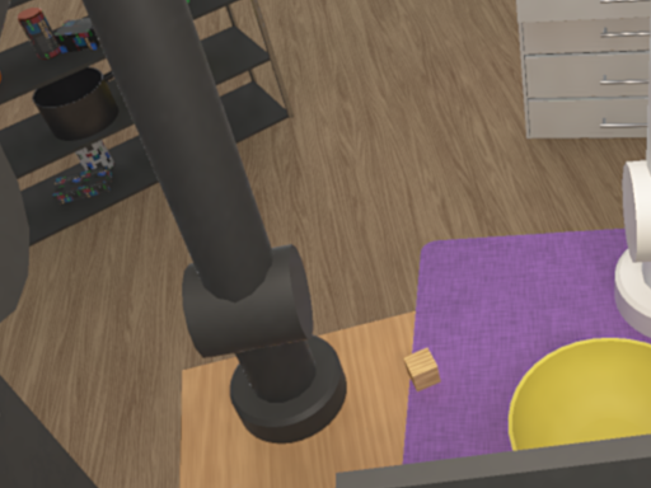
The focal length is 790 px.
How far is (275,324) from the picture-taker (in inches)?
23.82

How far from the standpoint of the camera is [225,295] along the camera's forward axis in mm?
601

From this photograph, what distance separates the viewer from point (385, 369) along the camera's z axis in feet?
2.386

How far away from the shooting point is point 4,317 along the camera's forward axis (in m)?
0.273

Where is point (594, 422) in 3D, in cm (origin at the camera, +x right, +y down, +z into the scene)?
(22.0, 14.6, 63.0)

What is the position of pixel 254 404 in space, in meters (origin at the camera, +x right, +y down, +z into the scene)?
(-0.060, 0.138, 0.691)

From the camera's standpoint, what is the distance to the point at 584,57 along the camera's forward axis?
1951 mm

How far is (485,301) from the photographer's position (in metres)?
0.754

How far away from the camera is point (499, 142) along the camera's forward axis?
2205mm

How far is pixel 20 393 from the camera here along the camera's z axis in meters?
1.947

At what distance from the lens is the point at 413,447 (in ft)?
2.165
